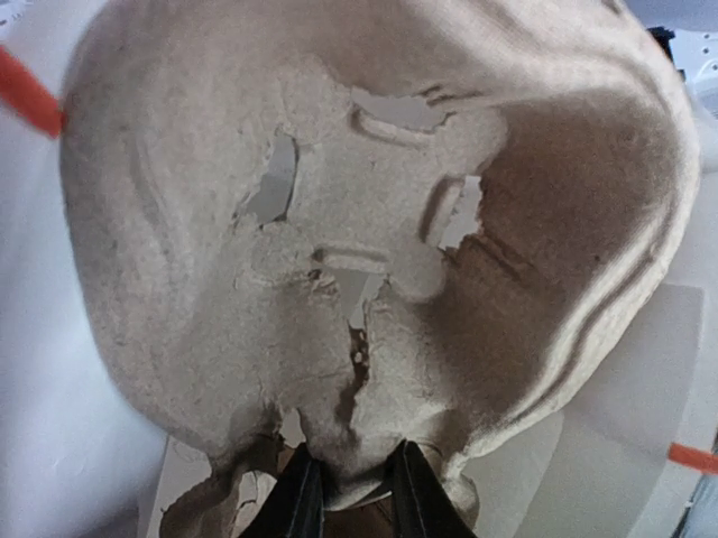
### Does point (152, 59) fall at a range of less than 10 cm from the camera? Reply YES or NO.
YES

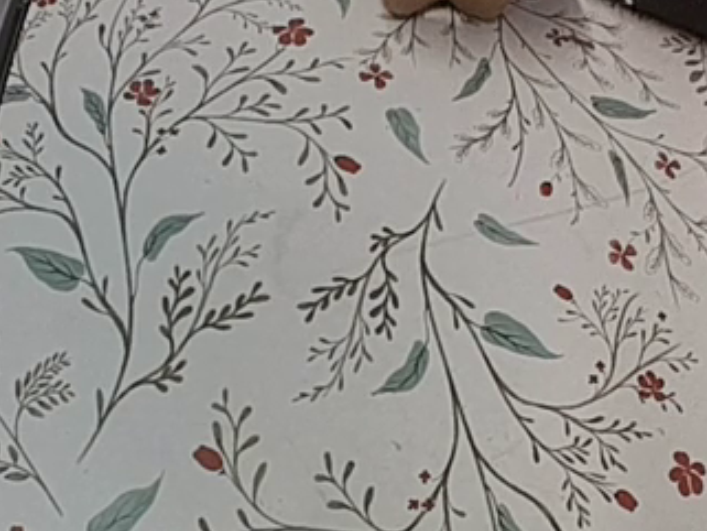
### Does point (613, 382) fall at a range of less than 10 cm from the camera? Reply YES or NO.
NO

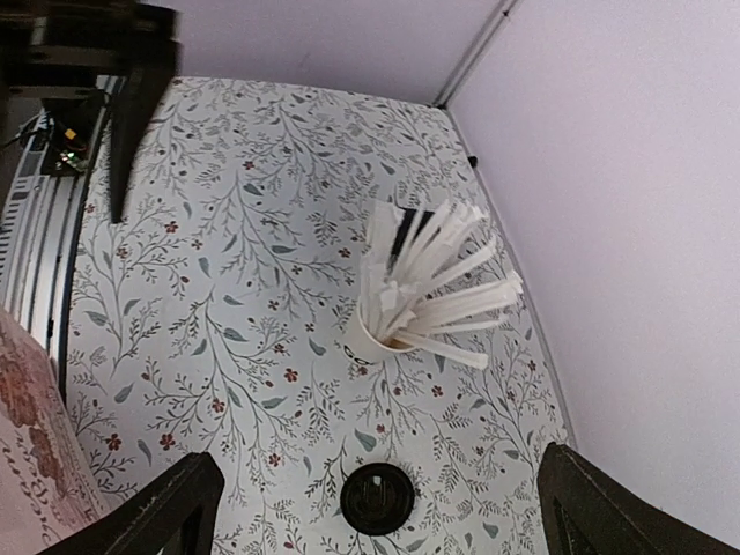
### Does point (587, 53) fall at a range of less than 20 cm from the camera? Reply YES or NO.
NO

